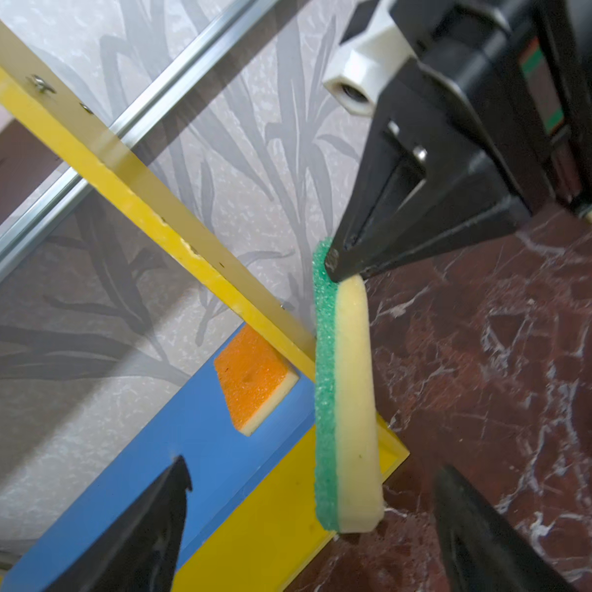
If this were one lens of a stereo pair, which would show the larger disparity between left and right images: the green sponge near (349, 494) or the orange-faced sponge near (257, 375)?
The green sponge

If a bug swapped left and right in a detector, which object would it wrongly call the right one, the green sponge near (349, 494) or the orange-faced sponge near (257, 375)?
The orange-faced sponge

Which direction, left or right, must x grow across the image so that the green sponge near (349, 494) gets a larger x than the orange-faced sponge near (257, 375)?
Right

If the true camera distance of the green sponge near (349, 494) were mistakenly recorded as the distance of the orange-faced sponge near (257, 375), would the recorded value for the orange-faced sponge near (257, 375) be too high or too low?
Too low

